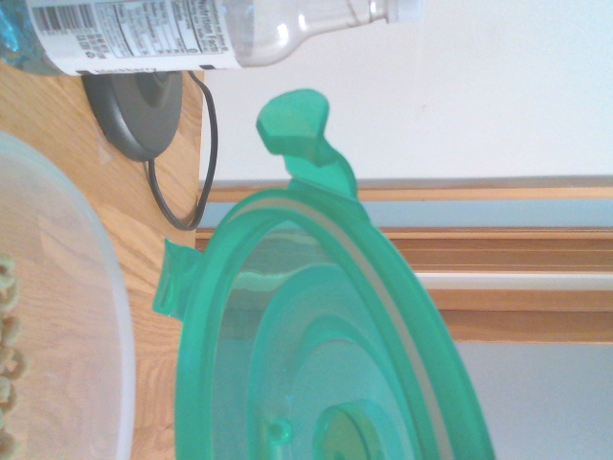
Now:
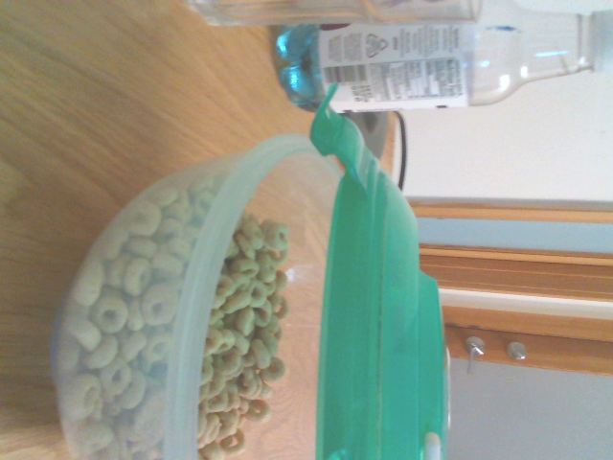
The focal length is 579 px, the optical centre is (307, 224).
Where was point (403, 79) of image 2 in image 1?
[145, 25]
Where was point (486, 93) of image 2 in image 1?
[262, 49]
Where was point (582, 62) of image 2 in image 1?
[374, 9]
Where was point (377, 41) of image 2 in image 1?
out of view
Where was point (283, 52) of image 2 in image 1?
out of view
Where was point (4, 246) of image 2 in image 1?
out of view
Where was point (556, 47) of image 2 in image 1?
out of view
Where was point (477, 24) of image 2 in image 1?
out of view
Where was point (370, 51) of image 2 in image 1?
out of view
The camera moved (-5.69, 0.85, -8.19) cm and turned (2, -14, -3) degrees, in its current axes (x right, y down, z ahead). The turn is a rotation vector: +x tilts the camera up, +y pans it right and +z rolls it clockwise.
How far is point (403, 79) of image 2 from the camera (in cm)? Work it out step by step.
Match in image 1: (145, 25)
Lens distortion: small
Corrected for the turn = (145, 25) rotated by (-2, 14, 3) degrees = (301, 50)
Disparity in x = 301 − 403 = -102 px
Pixels from centre = 301 − 307 = -6 px
Depth = (focal length × move right − pixels from centre × move ahead) ÷ disparity = (579 × (-5.69) − (-6) × (-8.19)) ÷ (-102) = (-3294.51 − 49.14) ÷ (-102) = -3343.65 ÷ (-102) = 32.8 cm
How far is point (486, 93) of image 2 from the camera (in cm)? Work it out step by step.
Match in image 1: (262, 49)
Lens distortion: small
Corrected for the turn = (262, 49) rotated by (-2, 14, 3) degrees = (413, 70)
Disparity in x = 413 − 486 = -73 px
Pixels from centre = 413 − 307 = 106 px
Depth = (focal length × move right − pixels from centre × move ahead) ÷ disparity = (579 × (-5.69) − 106 × (-8.19)) ÷ (-73) = (-3294.51 − (-868.14)) ÷ (-73) = -2426.37 ÷ (-73) = 33.2 cm
